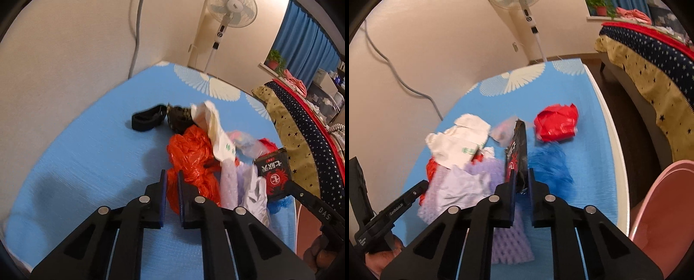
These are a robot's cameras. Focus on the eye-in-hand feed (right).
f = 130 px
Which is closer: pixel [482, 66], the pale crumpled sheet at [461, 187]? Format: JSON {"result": "pale crumpled sheet at [461, 187]"}
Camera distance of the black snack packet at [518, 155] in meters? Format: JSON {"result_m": 0.131}
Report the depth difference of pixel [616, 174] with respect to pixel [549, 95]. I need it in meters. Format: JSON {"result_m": -0.152}
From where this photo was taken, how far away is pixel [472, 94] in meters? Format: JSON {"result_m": 0.452}
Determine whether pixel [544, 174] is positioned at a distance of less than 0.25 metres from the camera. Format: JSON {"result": true}
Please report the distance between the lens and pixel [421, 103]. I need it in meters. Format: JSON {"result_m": 0.314}
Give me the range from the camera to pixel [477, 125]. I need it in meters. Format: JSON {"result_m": 0.247}
